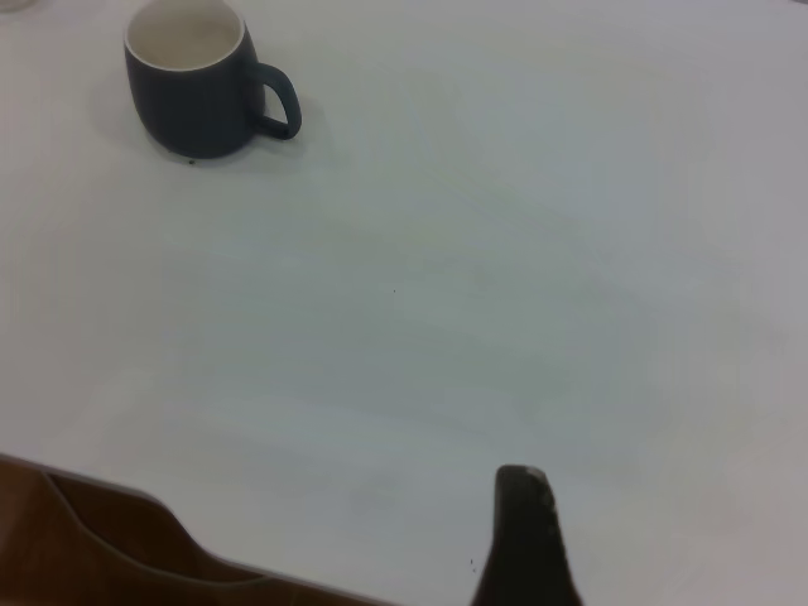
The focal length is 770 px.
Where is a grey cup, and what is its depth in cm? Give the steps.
Location: (196, 90)
Endpoints: (131, 94), (256, 60)
Size in the image = √((256 - 131)² + (94 - 60)²) = 130 px
Real size ≈ 9.2 cm
Depth = focal length × real size / size in the image = 770 × 9.2 / 130 = 54.5 cm
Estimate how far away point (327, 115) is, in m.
0.601
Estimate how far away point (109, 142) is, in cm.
58.0
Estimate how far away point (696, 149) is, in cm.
59.9
